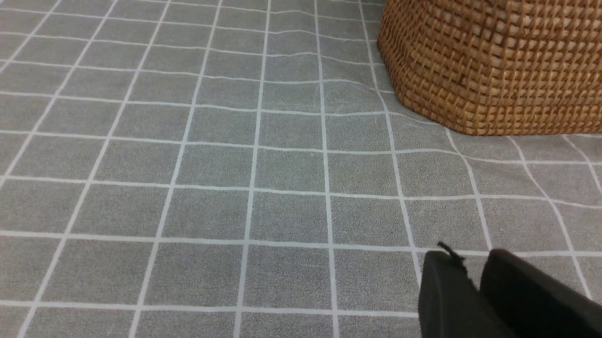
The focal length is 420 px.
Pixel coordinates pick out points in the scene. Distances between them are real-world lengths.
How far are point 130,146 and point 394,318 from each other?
0.194m

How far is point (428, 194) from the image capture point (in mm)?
273

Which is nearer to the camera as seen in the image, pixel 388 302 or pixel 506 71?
pixel 388 302

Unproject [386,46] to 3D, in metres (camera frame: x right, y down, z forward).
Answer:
(0.073, -0.111, 0.370)

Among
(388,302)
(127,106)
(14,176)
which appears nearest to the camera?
(388,302)

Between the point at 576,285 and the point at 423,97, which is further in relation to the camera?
the point at 423,97

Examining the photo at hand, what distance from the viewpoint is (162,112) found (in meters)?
0.304

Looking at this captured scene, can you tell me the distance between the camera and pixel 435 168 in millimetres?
290

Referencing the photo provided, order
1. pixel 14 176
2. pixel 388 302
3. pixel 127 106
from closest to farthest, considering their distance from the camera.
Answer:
pixel 388 302
pixel 14 176
pixel 127 106

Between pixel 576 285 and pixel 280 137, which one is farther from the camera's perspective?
pixel 280 137

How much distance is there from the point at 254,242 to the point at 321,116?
12.4 centimetres

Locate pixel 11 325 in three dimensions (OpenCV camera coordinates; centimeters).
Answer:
(-13.2, 6.8, 19.1)

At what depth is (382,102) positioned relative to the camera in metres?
0.337

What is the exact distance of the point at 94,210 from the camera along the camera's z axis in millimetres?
240

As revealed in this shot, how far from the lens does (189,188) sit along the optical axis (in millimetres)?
258

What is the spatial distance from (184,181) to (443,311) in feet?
0.676

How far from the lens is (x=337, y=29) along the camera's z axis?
416 mm

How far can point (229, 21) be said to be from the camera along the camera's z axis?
40.5cm

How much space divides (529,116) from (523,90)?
0.027 metres

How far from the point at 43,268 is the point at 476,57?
0.934 ft

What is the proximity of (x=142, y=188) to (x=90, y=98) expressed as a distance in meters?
0.100

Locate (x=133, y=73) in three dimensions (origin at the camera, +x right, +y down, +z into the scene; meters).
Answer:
(-0.133, -0.079, 0.334)

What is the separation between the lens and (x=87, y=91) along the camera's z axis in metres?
0.313
